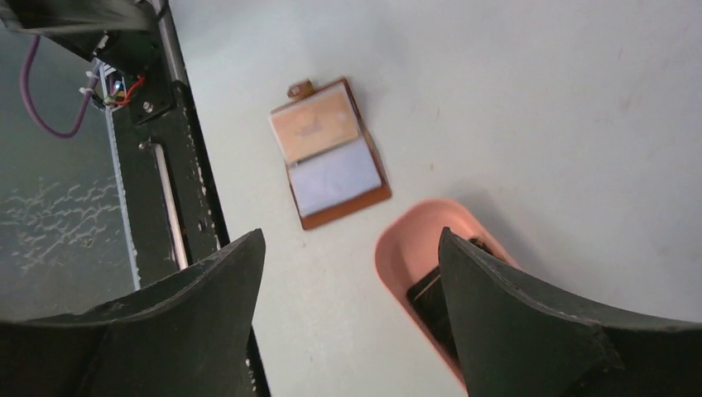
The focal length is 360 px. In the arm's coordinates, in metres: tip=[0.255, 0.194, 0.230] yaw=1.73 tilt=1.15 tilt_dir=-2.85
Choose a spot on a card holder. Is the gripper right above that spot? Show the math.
Card holder: pixel (310, 152)
Spot straight below the gripper: (411, 264)
Error right in the picture ≈ -0.108 m
Error up in the picture ≈ 0.125 m
Picture right, in the arm's axes = (cos(yaw), sin(yaw)) = (cos(1.73), sin(1.73)) = (-0.159, 0.987)
Picture up, in the arm's axes = (-sin(yaw), cos(yaw)) = (-0.987, -0.159)
Move = error right × picture right + error up × picture up = -0.108 × (-0.159, 0.987) + 0.125 × (-0.987, -0.159) = (-0.106, -0.126) m
Goal = tip + move = (0.255, 0.194) + (-0.106, -0.126) = (0.149, 0.068) m
Distance to move = √((-0.106)² + (-0.126)²) = 0.165 m
Lined up (within 0.02 m)? 0.165 ≥ 0.02, so no
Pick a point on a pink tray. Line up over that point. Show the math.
Pink tray: pixel (408, 241)
Spot straight below the gripper: (411, 264)
Error right in the picture ≈ -0.002 m
Error up in the picture ≈ 0.023 m
Picture right, in the arm's axes = (cos(yaw), sin(yaw)) = (cos(1.73), sin(1.73)) = (-0.159, 0.987)
Picture up, in the arm's axes = (-sin(yaw), cos(yaw)) = (-0.987, -0.159)
Move = error right × picture right + error up × picture up = -0.002 × (-0.159, 0.987) + 0.023 × (-0.987, -0.159) = (-0.022, -0.006) m
Goal = tip + move = (0.255, 0.194) + (-0.022, -0.006) = (0.233, 0.188) m
Distance to move = √((-0.022)² + (-0.006)²) = 0.023 m
Lined up to begin with (within 0.02 m)? 0.023 ≥ 0.02, so no
